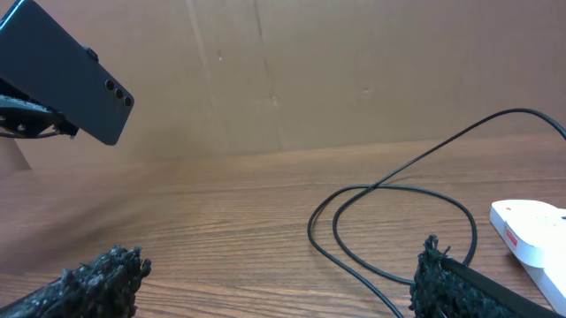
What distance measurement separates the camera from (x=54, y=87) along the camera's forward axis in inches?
11.14

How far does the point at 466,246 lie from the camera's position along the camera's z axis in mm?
322

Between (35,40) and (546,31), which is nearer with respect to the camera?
(35,40)

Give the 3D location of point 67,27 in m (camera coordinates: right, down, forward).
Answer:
(-0.495, -0.303, 0.661)

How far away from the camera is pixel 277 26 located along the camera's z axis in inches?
21.91

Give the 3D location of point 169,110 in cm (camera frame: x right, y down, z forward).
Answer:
(-26.8, -11.4, 69.2)

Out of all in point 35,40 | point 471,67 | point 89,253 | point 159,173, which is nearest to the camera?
point 35,40

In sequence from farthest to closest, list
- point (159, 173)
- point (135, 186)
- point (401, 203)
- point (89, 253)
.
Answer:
1. point (159, 173)
2. point (135, 186)
3. point (89, 253)
4. point (401, 203)

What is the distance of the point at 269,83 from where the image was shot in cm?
60.8

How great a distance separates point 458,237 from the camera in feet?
1.10

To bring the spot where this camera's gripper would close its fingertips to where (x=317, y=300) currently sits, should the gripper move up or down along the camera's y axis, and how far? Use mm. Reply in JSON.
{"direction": "down", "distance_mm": 113}

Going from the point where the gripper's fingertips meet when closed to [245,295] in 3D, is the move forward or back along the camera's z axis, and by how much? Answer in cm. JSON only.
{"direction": "forward", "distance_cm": 22.2}

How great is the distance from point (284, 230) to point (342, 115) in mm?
302

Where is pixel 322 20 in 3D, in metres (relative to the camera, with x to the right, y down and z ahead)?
(0.078, -0.256, 0.534)

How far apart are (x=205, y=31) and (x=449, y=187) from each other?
0.54 m

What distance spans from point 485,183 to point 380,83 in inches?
9.98

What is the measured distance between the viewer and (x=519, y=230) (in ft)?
0.88

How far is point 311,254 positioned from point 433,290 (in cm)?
28.0

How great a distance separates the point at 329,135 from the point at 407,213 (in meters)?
0.28

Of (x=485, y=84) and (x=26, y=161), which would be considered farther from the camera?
(x=26, y=161)

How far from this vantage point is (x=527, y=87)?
0.51 metres

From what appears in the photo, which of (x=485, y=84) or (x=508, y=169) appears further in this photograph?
(x=485, y=84)

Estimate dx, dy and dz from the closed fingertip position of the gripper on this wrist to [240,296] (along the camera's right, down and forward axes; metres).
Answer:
(-0.044, 0.119, 0.222)

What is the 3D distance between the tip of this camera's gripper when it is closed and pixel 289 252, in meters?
0.28

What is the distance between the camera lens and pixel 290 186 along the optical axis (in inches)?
20.04

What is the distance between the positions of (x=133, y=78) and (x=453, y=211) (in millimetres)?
698

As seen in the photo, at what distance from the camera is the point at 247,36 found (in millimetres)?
577
